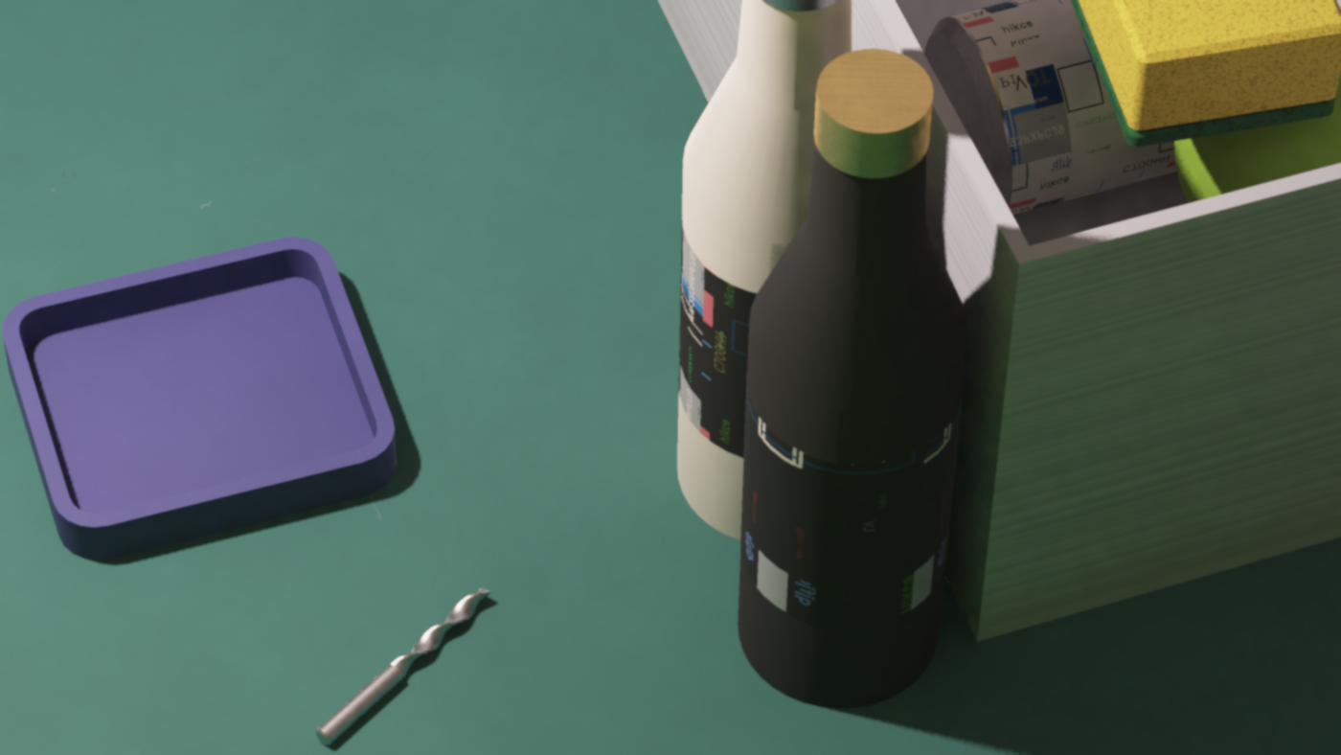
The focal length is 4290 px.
(1) Would you say pixel [34, 112] lies more than 10 feet from where the camera is?
a: No b: Yes
Solution: a
(2) If I'm looking through this camera, how far away is the bottle at pixel [852, 407]?
a: 3.8 feet b: 1.7 feet c: 2.5 feet
Solution: a
(3) How long would a straight line from the tray at pixel [198, 398] to pixel [34, 112] be?
Solution: 0.5 feet
(4) Find the distance between the bottle at pixel [852, 407] and pixel [460, 332].
a: 0.8 feet b: 1.2 feet c: 0.5 feet
Solution: a
(5) Pixel [830, 613] from pixel [1027, 148], distance?
a: 0.6 feet b: 0.4 feet
Solution: a
(6) What's the range from the camera to the tray at pixel [198, 398]?
a: 2.5 feet b: 4.4 feet c: 1.5 feet
Solution: b
